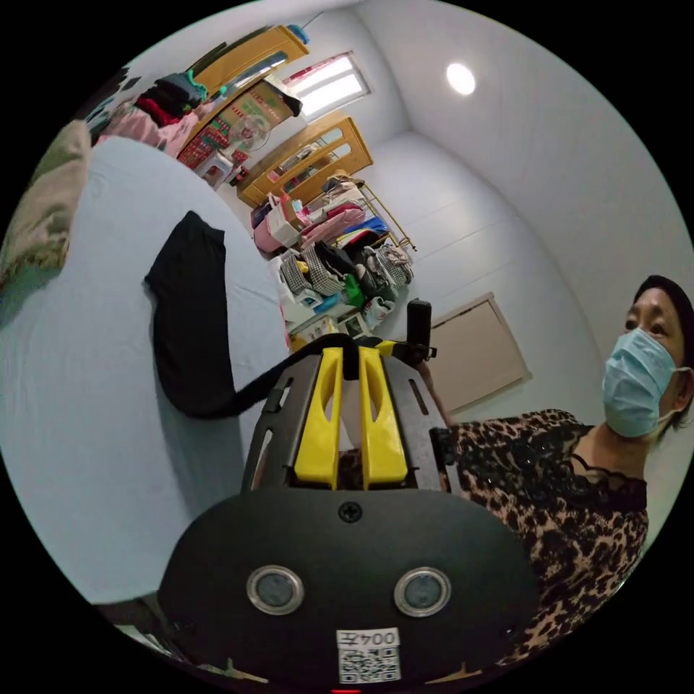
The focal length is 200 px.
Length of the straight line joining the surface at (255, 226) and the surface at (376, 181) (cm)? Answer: About 190 cm.
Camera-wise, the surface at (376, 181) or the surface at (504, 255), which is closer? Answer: It's the surface at (504, 255).
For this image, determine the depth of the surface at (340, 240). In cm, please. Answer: Around 187 cm.
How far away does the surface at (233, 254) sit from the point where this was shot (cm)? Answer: That's 62 cm.
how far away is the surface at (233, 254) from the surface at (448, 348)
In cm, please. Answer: 209 cm or so.
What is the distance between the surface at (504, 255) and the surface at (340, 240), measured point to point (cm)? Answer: 191 cm
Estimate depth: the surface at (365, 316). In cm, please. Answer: 205 cm, roughly.
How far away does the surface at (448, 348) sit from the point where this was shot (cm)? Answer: I'd say 204 cm.
